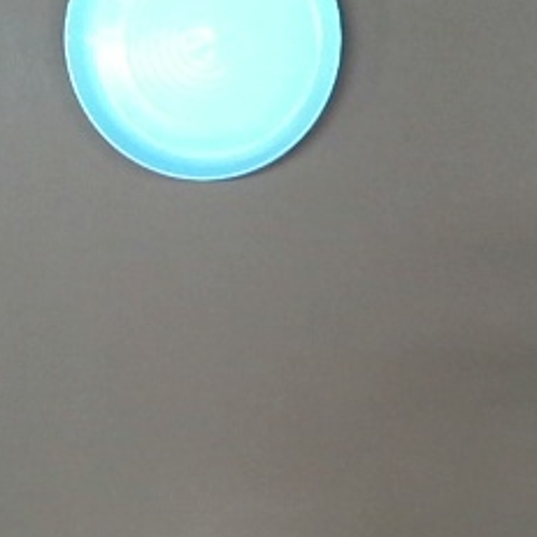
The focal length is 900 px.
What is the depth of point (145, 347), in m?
0.65
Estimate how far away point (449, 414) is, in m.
0.65
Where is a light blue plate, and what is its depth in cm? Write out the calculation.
Location: (203, 12)
Opposite edges: (66, 38), (340, 38)
Size in pixels = 340 − 66 = 274 px
Actual size ≈ 18.3 cm
Distance = focal length × actual size ÷ size in pixels = 900 × 18.3 ÷ 274 = 60.1 cm
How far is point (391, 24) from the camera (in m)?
0.61
